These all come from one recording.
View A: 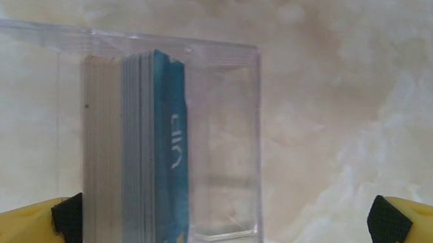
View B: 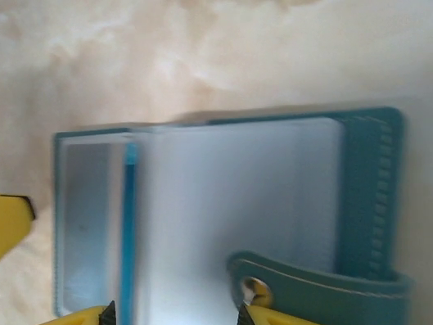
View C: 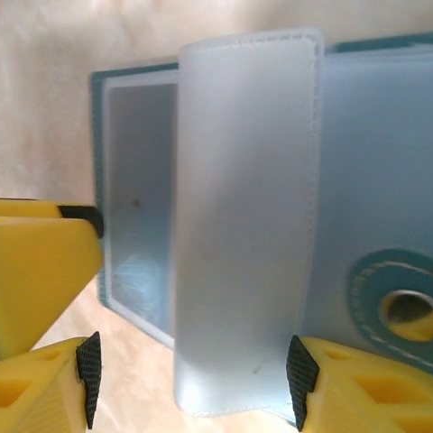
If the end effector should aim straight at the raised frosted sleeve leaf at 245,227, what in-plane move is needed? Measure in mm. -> right by 13, then up by 33
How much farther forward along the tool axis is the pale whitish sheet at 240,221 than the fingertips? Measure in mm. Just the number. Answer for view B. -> 21
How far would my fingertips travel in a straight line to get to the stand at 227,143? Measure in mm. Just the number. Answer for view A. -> 80
